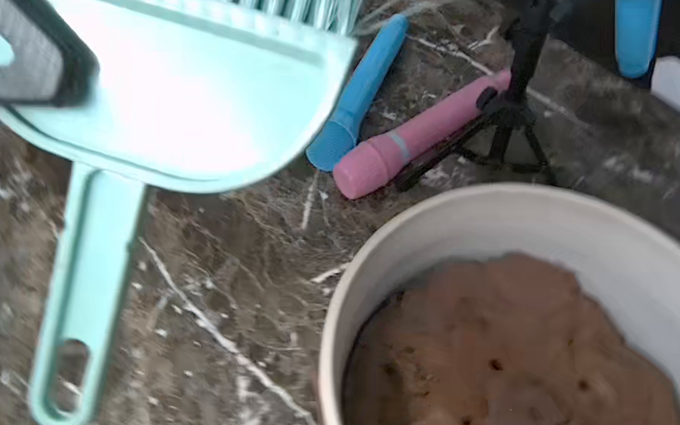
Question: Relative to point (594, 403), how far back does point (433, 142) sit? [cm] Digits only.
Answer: 21.9

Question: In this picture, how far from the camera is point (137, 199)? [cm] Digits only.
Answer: 14.8

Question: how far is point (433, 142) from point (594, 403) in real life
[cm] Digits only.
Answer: 27.8

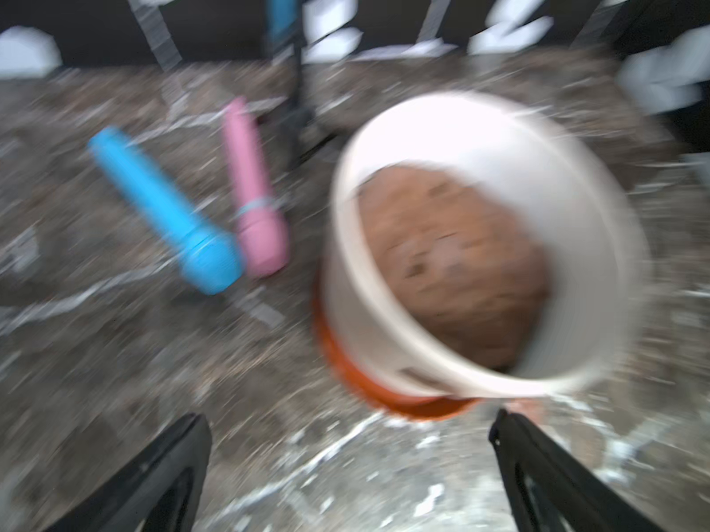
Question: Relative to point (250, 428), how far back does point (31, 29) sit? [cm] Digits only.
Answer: 8.6

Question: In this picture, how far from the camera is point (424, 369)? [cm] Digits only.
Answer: 16.6

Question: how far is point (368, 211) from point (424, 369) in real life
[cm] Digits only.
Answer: 13.0

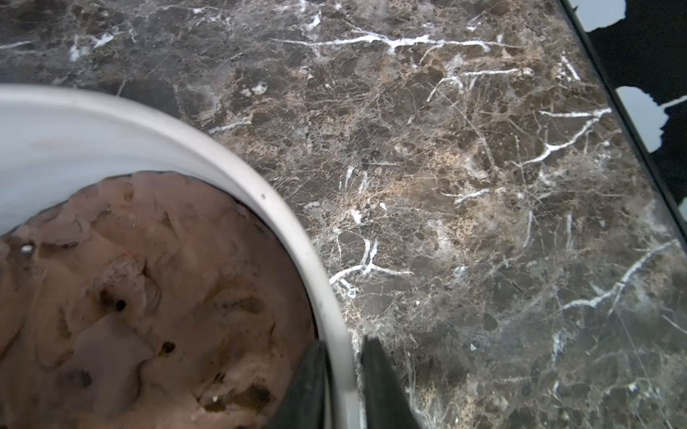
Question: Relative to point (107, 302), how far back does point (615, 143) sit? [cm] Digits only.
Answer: 22.2

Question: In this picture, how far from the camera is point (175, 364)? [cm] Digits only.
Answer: 12.1

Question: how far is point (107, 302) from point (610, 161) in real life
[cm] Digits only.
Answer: 51.7

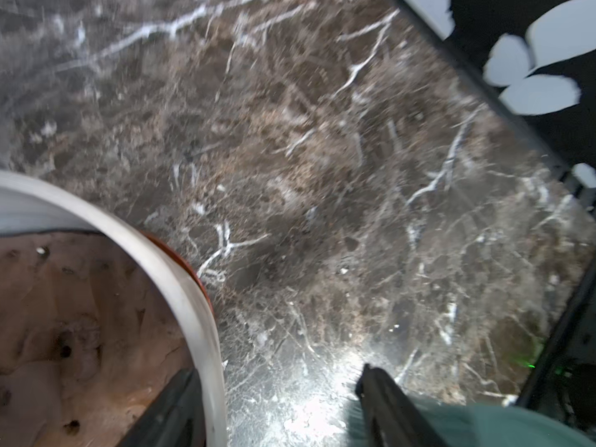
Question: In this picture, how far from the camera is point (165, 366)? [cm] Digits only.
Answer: 15.2

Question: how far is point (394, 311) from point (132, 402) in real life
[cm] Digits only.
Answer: 25.7

